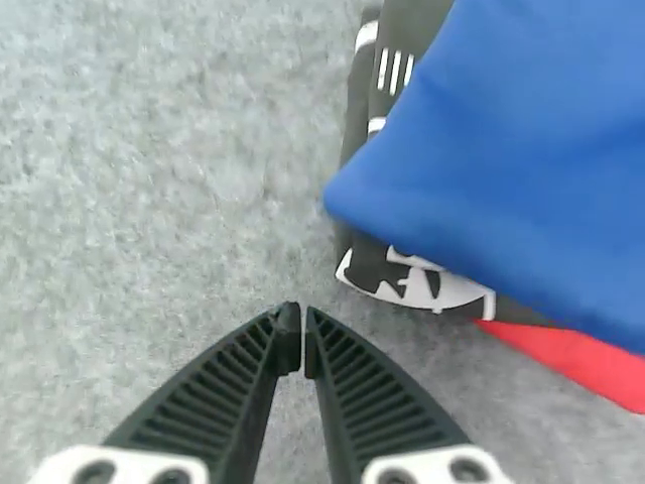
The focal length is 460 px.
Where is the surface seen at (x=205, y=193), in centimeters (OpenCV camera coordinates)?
(-5.4, -2.1, 21.5)

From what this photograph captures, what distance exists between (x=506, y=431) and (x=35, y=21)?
0.300m

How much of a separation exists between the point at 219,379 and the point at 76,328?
13.3cm

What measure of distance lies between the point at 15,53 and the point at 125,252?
123 millimetres

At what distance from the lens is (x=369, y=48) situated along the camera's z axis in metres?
0.210

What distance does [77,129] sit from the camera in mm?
222

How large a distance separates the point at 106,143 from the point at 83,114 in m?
0.020

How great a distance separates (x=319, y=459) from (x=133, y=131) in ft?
0.565

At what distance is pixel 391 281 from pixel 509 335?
0.057 meters

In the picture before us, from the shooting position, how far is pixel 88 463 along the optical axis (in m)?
0.071

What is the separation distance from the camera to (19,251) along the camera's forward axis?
21.1 cm

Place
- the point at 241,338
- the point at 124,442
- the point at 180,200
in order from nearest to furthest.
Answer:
the point at 124,442 < the point at 241,338 < the point at 180,200

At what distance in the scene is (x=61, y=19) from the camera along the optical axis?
0.774 ft

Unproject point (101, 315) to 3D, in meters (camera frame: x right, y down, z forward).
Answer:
(-0.097, 0.034, 0.204)

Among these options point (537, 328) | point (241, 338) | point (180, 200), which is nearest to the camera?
point (241, 338)

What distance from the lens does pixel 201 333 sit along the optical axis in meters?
0.202

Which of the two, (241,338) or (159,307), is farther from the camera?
(159,307)

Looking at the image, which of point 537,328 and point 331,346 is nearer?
point 331,346

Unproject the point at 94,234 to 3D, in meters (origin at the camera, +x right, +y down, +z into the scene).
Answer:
(-0.104, -0.002, 0.212)

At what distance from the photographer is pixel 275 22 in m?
0.233

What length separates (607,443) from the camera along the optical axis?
189 mm

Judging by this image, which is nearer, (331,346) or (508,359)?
(331,346)

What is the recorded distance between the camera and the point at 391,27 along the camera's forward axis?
201mm
